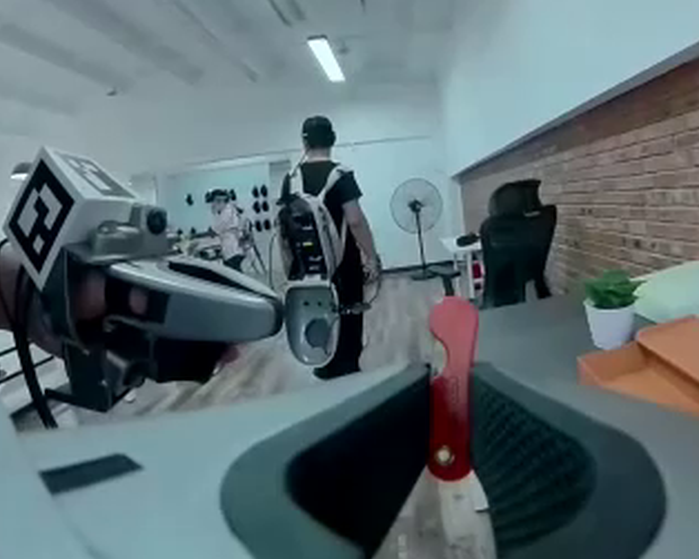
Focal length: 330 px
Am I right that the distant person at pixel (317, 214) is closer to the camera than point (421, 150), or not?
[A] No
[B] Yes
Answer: B
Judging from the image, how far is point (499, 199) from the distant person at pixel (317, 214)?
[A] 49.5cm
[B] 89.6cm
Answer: B
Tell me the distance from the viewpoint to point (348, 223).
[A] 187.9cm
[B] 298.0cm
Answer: A
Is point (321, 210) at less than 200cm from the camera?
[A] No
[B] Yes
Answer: B
